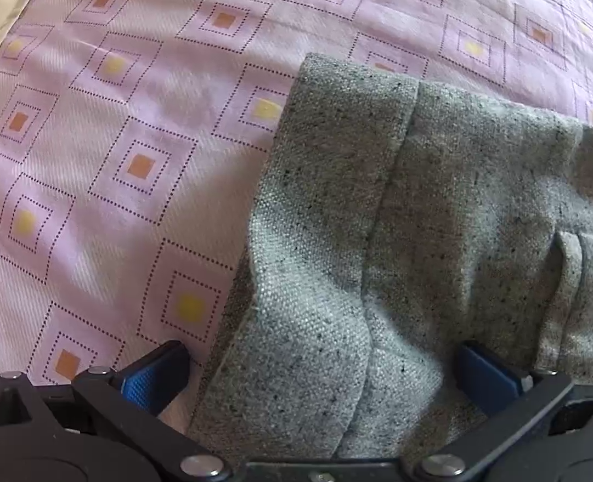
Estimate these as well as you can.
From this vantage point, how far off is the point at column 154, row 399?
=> Around 4.2 inches.
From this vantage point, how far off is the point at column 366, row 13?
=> Around 7.4 inches.
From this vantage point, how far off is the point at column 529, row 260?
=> Around 5.0 inches.
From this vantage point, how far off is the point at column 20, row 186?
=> Around 6.2 inches.
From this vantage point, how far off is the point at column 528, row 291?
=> Around 5.0 inches.
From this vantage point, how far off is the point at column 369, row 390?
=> Around 4.6 inches.
